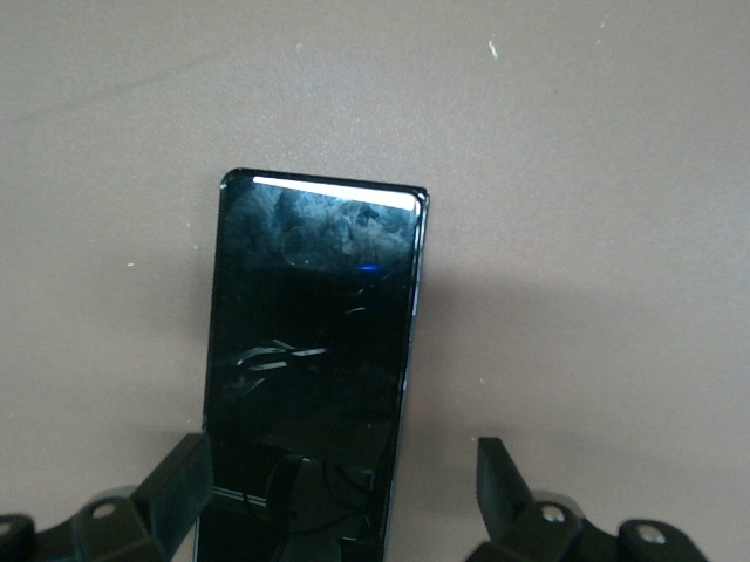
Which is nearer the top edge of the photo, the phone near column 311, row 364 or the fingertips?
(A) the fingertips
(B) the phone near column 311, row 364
(B)

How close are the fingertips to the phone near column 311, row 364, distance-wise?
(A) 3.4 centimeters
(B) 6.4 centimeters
(A)

